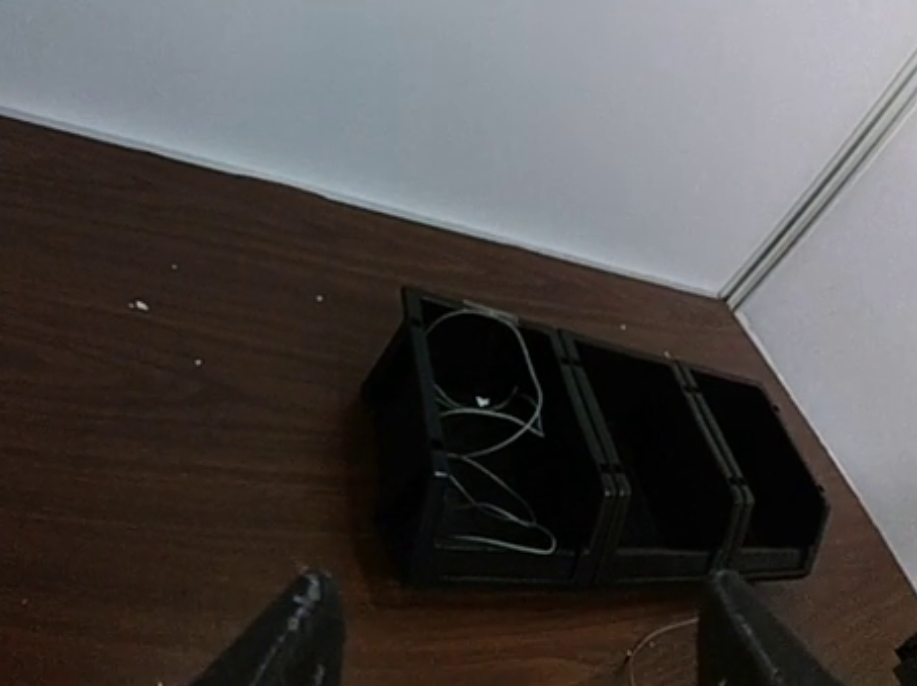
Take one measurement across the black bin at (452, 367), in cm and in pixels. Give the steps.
True size ~ 13.3 cm
Edges: (376, 436), (595, 439)
Size in pixels = sqrt((595 - 376)**2 + (439 - 436)**2) = 219 px
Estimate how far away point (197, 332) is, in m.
0.402
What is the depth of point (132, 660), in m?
0.232
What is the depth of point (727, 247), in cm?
90.2
